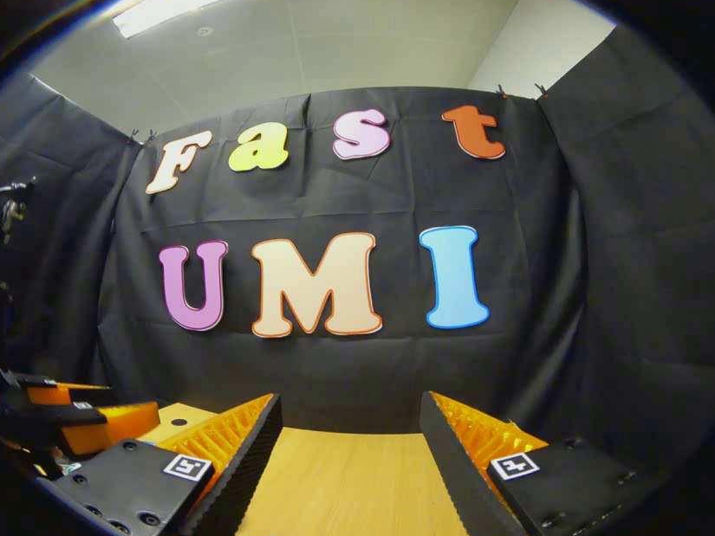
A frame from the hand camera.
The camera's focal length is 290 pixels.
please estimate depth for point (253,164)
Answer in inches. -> 35.1
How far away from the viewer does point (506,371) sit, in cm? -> 65.6
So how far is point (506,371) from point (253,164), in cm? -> 111.1
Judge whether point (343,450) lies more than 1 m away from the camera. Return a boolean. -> False
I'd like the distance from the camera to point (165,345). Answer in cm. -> 79.2
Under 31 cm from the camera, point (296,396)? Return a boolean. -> False
